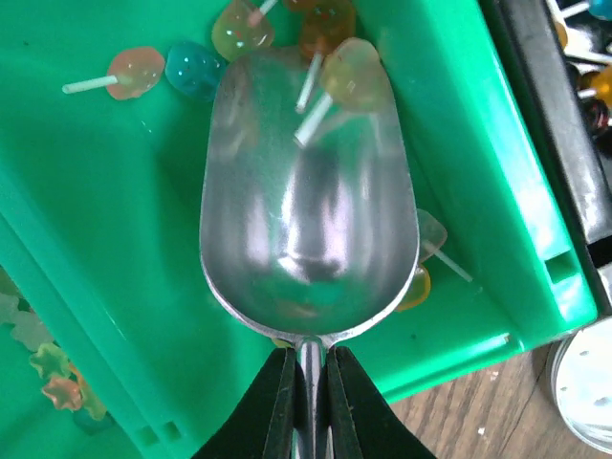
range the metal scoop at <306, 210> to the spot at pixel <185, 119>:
0.078 m
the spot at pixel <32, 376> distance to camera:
0.189 m
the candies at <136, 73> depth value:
0.143 m
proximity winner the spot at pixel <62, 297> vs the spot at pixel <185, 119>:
the spot at pixel <62, 297>
